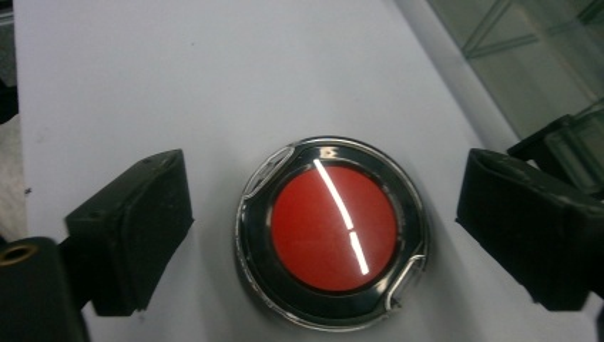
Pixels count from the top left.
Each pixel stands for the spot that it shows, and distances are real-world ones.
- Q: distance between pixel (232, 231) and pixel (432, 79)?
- 4.0 inches
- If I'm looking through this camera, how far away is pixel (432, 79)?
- 5.1 inches
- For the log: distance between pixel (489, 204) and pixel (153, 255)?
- 3.2 inches
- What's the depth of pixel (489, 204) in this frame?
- 3.1 inches
